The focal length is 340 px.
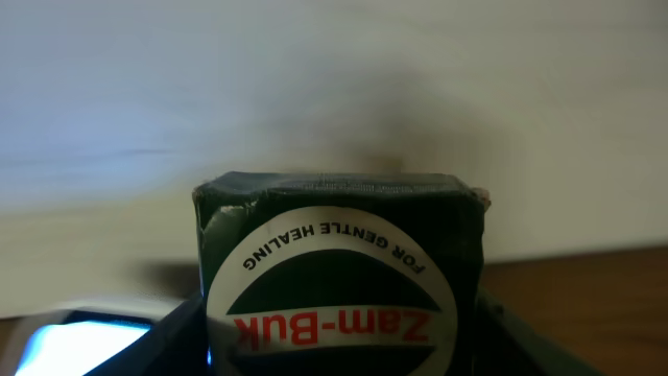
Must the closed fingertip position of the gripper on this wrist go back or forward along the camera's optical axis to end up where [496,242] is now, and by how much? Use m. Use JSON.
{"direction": "forward", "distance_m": 0.107}

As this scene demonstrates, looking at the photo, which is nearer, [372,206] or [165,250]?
[372,206]

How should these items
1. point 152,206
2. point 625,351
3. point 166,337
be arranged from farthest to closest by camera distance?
point 625,351 → point 152,206 → point 166,337

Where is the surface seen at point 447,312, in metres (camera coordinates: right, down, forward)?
(0.026, 0.028, 0.074)

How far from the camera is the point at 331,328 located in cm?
7.4

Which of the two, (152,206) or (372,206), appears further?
(152,206)

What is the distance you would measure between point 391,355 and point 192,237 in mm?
127

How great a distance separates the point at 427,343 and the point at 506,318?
0.69 inches

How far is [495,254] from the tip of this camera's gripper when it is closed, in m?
0.154

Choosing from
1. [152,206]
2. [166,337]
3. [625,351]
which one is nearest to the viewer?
[166,337]

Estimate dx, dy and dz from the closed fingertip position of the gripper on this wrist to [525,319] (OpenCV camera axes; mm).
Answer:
(119, 46, 109)

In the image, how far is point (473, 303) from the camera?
0.075 m

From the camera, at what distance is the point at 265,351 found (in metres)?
0.075

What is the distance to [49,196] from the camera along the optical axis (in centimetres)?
14.9

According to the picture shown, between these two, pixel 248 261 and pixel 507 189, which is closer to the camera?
pixel 248 261

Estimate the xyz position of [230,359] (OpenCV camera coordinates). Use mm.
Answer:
(-22, 39, 75)

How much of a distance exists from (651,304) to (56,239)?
33.0 cm

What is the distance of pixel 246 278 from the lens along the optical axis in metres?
0.073

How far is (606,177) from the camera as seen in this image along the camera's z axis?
6.96 inches

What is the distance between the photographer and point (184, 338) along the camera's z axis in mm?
70

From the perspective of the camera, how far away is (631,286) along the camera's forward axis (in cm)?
20.6

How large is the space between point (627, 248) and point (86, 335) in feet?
1.016

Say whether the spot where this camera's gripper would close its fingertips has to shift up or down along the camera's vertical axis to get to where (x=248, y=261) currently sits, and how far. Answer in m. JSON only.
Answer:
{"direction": "up", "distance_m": 0.019}

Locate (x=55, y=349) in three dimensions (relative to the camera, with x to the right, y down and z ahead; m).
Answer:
(-0.118, 0.070, 0.144)

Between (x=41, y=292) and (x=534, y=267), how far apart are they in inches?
11.78

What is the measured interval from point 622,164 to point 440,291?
0.543 ft

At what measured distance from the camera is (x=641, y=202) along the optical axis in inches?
7.48
